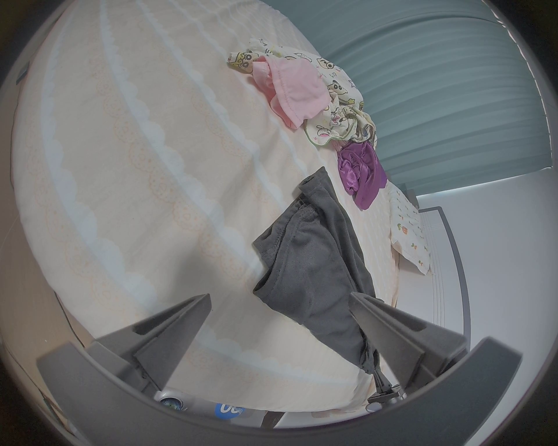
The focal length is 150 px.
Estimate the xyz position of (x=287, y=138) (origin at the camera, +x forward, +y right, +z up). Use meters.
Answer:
(0.208, 0.013, 0.126)

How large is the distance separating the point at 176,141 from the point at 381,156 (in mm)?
1725

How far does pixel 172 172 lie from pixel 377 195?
2.583 feet

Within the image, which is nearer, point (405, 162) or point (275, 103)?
point (275, 103)

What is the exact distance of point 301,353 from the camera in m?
0.151

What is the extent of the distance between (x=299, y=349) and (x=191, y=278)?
6.11 inches

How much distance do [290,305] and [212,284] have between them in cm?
8.0

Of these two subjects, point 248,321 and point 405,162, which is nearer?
point 248,321

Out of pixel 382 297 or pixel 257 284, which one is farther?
pixel 382 297

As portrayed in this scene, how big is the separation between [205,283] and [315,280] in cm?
13.1

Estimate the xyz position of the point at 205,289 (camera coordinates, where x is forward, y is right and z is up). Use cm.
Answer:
(10.0, -5.5, -4.9)

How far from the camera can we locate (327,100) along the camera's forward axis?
218 millimetres

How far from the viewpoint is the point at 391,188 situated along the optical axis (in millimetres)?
980

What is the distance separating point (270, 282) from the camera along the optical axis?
12.3cm

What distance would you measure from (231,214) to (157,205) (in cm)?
6.1

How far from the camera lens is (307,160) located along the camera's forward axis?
238 millimetres

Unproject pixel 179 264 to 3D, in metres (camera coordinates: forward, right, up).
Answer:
(0.091, -0.068, -0.028)

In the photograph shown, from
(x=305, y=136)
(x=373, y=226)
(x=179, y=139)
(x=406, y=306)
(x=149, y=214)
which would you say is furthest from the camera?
(x=406, y=306)

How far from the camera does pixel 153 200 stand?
8.6 centimetres

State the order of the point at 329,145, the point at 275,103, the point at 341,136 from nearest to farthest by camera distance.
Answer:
the point at 275,103
the point at 341,136
the point at 329,145

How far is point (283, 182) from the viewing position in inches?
7.48

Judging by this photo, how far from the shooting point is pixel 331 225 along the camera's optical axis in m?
0.208

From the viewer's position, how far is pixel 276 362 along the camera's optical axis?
0.125 m
